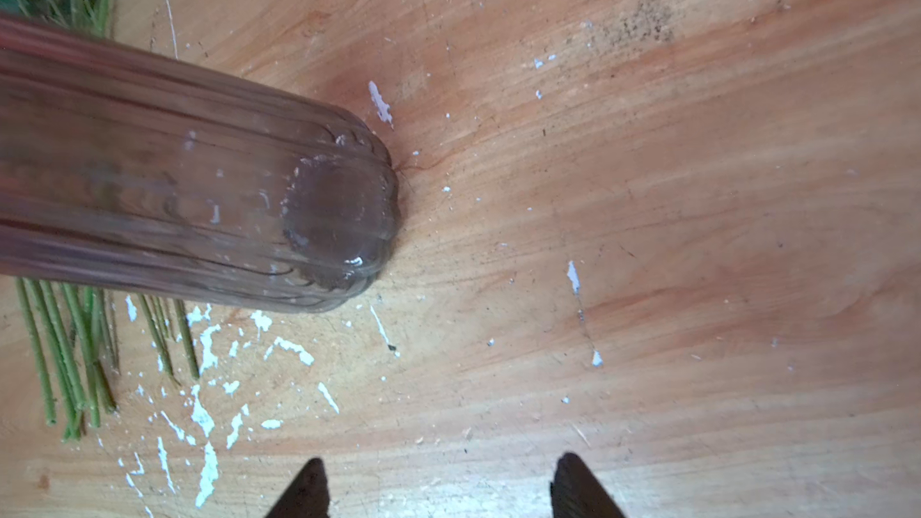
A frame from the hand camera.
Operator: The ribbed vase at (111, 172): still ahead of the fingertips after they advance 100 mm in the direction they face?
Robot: no
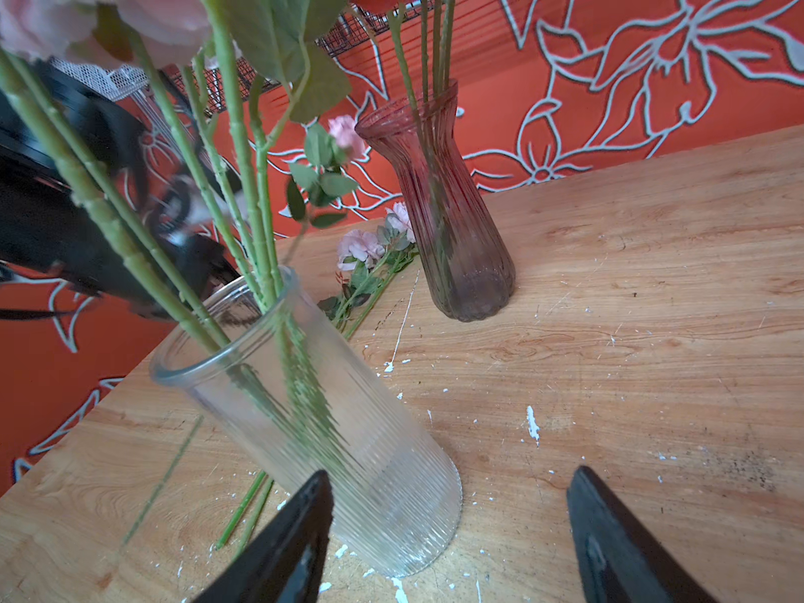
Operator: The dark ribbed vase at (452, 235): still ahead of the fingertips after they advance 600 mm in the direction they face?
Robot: no
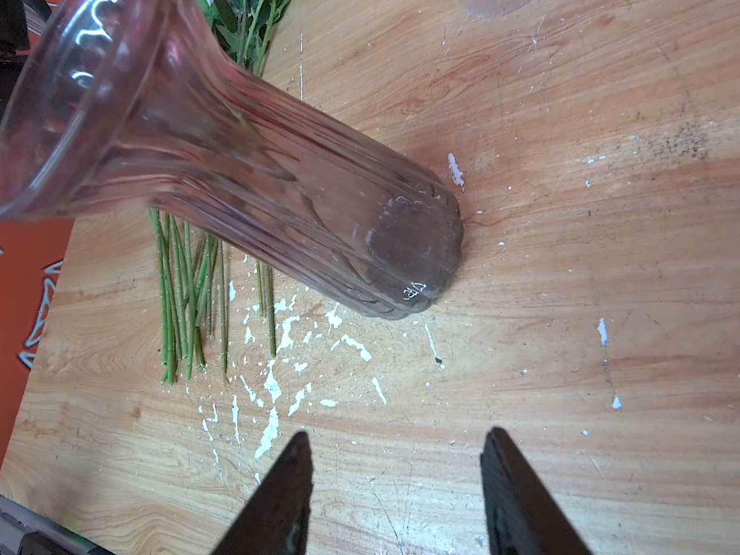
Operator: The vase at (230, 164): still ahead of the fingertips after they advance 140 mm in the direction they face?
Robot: no
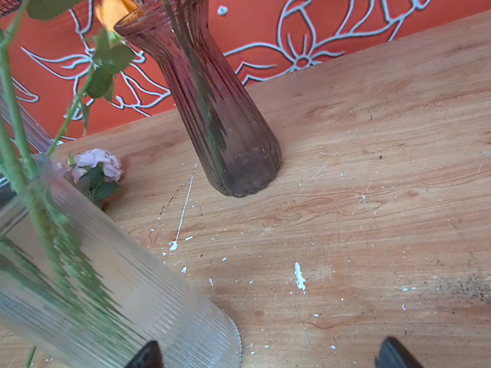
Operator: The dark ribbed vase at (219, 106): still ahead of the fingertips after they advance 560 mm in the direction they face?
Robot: no
